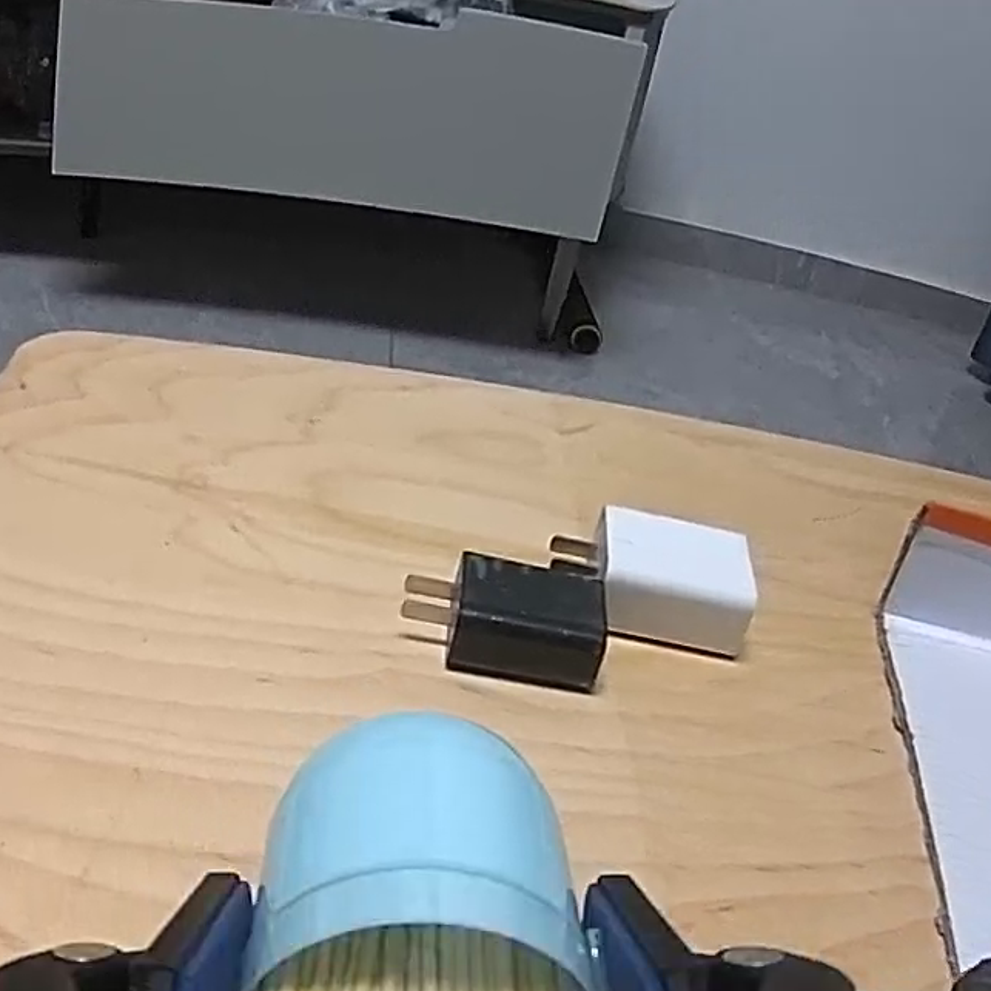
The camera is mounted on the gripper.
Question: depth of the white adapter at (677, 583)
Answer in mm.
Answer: about 342 millimeters

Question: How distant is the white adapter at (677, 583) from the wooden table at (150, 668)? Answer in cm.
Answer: about 15.6 centimeters

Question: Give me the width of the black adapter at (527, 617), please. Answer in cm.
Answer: about 3.5 centimeters

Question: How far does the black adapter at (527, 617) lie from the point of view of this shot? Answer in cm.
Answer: about 32.3 centimeters

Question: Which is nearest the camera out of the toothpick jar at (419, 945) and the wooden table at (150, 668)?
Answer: the toothpick jar

